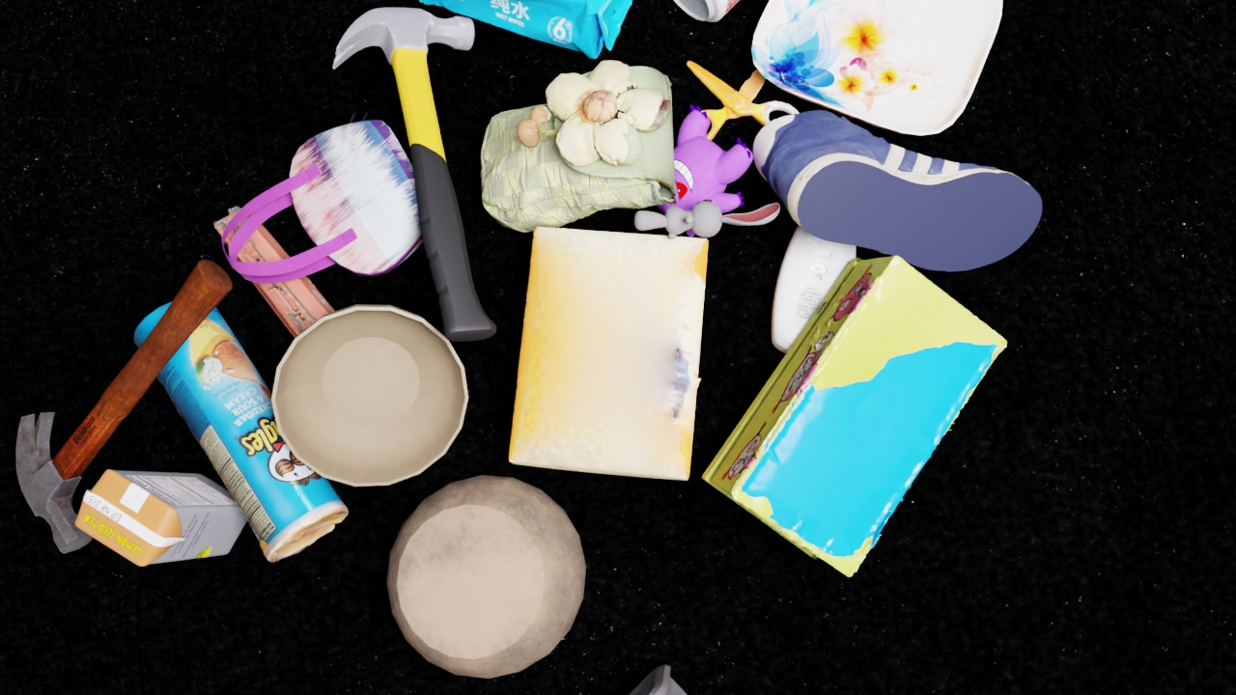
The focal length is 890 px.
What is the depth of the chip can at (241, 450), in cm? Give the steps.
Opposite edges: (182, 343), (312, 544)
Real size parallel to the image plane ≈ 20.2 cm
Size in pixels = √((312 - 182)² + (544 - 343)²) = 239 px
Depth = focal length × real size / size in pixels = 890 × 20.2 / 239 = 75.2 cm
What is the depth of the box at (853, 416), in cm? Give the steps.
Opposite edges: (940, 288), (774, 531)
Real size parallel to the image plane ≈ 22.7 cm
Size in pixels = √((940 - 774)² + (531 - 288)²) = 294 px
Depth = focal length × real size / size in pixels = 890 × 22.7 / 294 = 68.7 cm
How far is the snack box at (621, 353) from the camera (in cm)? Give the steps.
Opposite edges: (622, 231), (598, 473)
Real size parallel to the image plane ≈ 19.7 cm
Size in pixels = √((622 - 598)² + (473 - 231)²) = 243 px
Depth = focal length × real size / size in pixels = 890 × 19.7 / 243 = 72.2 cm
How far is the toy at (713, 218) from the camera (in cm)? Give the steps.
Opposite edges: (634, 217), (776, 217)
Real size parallel to the image plane ≈ 11.2 cm
Size in pixels = 776 - 634 = 142 px
Depth = focal length × real size / size in pixels = 890 × 11.2 / 142 = 70.2 cm
